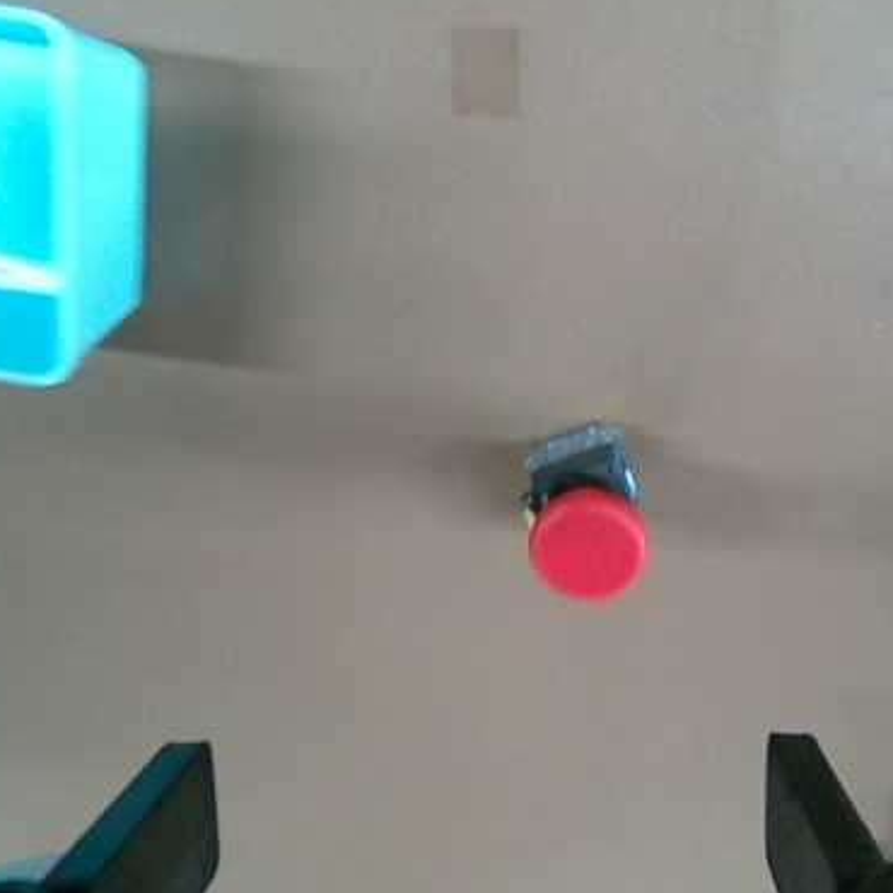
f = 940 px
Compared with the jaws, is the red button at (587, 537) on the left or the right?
Right
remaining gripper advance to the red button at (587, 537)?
138 millimeters
